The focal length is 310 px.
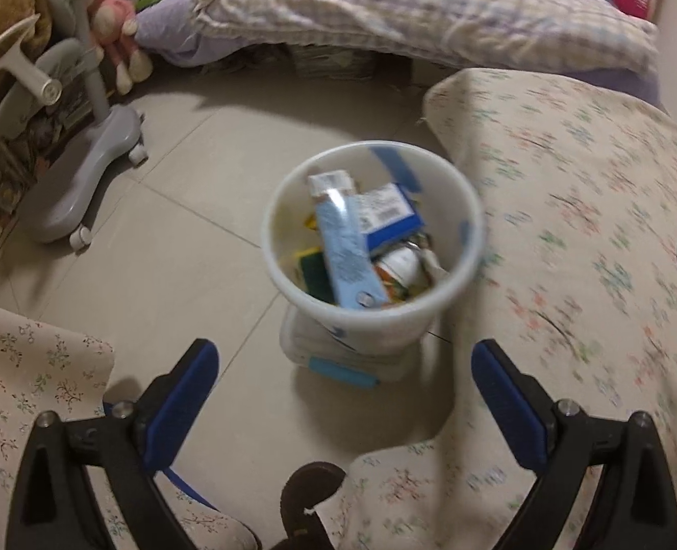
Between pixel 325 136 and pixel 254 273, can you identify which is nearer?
pixel 254 273

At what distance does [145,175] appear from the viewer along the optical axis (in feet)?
2.483

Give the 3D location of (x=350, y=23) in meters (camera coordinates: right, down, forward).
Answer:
(0.022, -0.520, 0.499)

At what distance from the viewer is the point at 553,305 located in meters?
0.184

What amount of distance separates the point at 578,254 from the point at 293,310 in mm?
327

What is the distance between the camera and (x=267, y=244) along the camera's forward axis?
24.4 cm

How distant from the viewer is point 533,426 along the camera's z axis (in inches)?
2.47

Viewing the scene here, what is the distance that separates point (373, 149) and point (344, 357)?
0.238 m

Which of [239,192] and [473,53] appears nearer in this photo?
[473,53]

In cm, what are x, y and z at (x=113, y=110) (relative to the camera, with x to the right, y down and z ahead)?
(-81.1, -56.8, 78.6)

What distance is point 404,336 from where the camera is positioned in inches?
11.52

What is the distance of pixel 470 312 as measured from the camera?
8.97 inches

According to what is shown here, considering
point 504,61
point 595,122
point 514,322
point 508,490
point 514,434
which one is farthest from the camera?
point 504,61

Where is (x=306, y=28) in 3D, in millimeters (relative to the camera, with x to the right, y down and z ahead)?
(-76, -561, 553)

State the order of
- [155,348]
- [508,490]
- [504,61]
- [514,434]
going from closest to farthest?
1. [514,434]
2. [508,490]
3. [504,61]
4. [155,348]

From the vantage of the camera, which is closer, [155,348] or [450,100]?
[450,100]

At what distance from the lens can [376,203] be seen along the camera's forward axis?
29.5cm

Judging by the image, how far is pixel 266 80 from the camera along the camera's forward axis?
929mm

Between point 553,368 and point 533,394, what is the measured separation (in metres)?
0.129

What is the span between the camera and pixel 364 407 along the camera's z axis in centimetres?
45.5

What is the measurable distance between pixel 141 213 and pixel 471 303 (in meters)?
0.789

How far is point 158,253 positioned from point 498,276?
2.184 ft

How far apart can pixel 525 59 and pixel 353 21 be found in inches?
13.82
